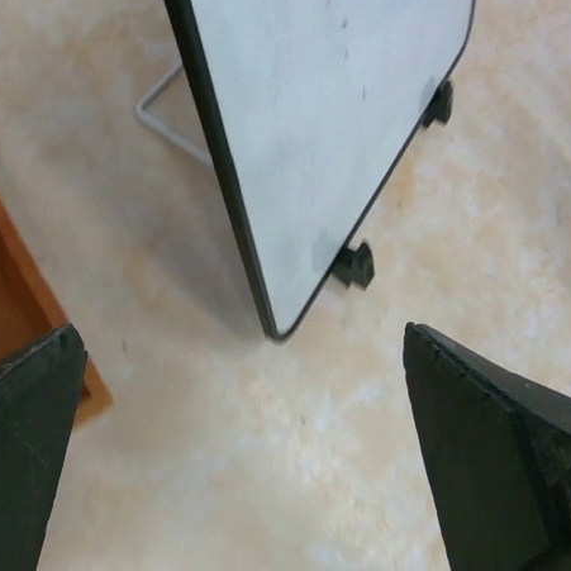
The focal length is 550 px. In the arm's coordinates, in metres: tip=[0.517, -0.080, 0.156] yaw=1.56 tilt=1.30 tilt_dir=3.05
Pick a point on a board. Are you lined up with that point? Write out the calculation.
Board: pixel (322, 46)
Going straight down, the gripper lands at: (165, 413)
Error right in the image ≈ 0.034 m
Error up in the image ≈ 0.123 m
Image right, in the arm's axes = (cos(yaw), sin(yaw)) = (cos(1.56), sin(1.56)) = (0.011, 1.000)
Image up, in the arm's axes = (-sin(yaw), cos(yaw)) = (-1.000, 0.011)
Move = error right × image right + error up × image up = 0.034 × (0.011, 1.000) + 0.123 × (-1.000, 0.011) = (-0.123, 0.035) m
New position = tip + move = (0.517, -0.080) + (-0.123, 0.035) = (0.394, -0.045) m
Length of the move = √((-0.123)² + 0.035²) = 0.128 m
Lined up (within 0.02 m)? 0.128 ≥ 0.02, so no
